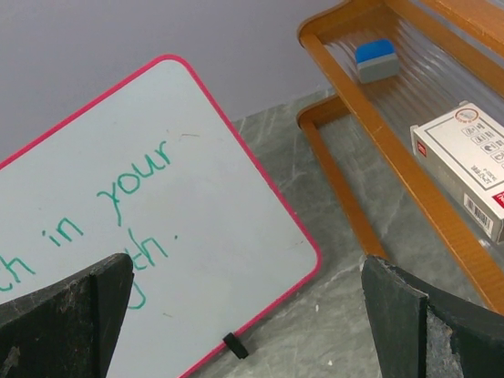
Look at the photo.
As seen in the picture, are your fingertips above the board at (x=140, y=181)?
no

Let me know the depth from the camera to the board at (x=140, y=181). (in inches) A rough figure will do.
17

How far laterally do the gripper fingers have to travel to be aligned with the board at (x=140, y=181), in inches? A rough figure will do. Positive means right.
-5

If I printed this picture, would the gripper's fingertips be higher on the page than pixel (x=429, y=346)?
yes

